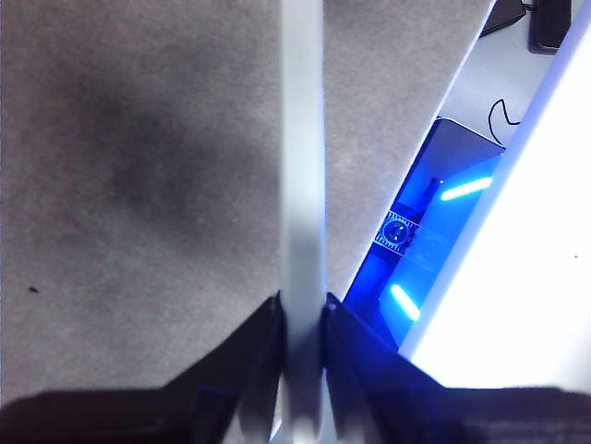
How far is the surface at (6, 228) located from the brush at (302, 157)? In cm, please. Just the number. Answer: 20.2
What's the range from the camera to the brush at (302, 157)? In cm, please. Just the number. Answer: 10.6
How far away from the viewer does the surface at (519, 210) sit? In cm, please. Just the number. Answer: 24.3
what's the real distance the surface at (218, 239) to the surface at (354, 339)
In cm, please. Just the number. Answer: 14.8
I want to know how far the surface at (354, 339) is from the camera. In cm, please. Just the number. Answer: 9.8
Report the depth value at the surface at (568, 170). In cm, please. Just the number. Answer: 24.2
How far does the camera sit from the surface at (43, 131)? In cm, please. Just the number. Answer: 22.7
